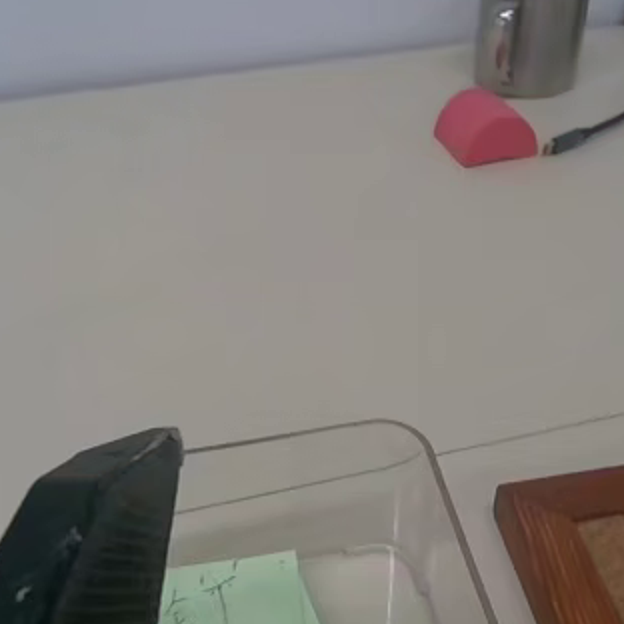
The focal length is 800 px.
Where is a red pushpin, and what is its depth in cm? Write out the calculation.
Pixel: (481, 129)
Edges: (458, 161), (511, 108)
Apparent size = sqrt((511 - 458)**2 + (161 - 108)**2) = 75 px
Physical size ~ 4.5 cm
Depth = focal length * physical size / apparent size = 800 * 4.5 / 75 = 48.0 cm
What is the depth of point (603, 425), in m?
0.298
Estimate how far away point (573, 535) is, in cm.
24.0
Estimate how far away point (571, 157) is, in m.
0.481
